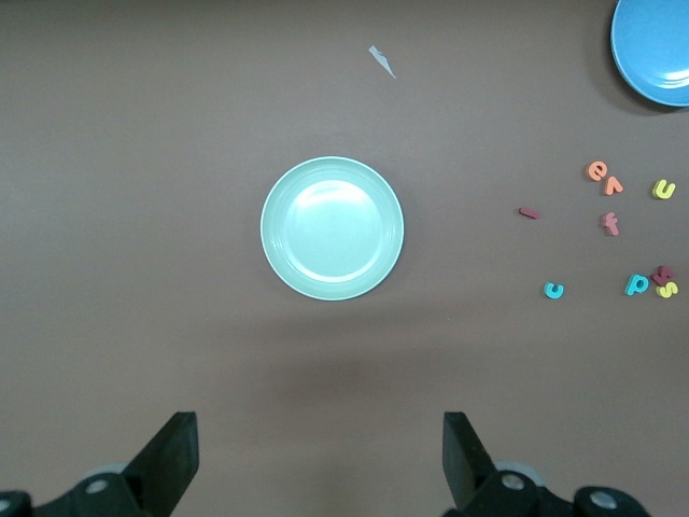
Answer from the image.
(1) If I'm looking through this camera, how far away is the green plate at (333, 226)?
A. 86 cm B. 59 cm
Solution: B
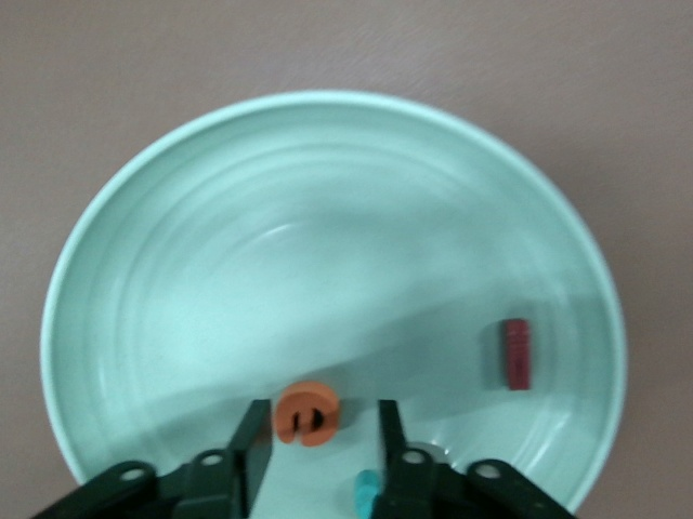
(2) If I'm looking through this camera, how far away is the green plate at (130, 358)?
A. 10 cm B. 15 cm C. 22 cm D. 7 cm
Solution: B
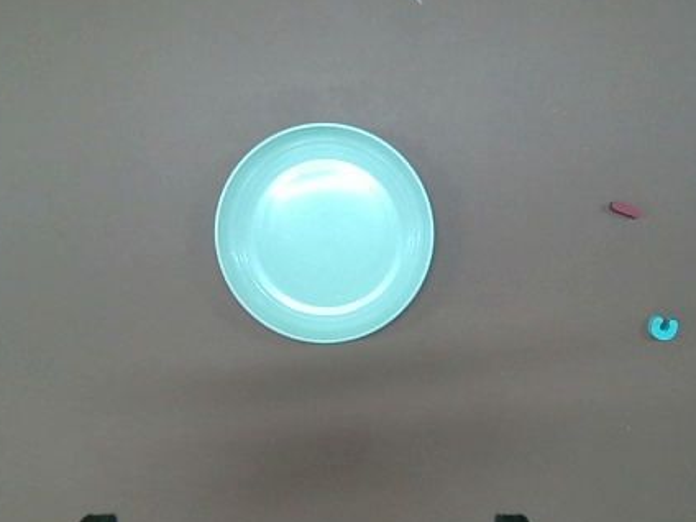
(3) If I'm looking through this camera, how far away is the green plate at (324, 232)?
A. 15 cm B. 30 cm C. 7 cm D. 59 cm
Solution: D
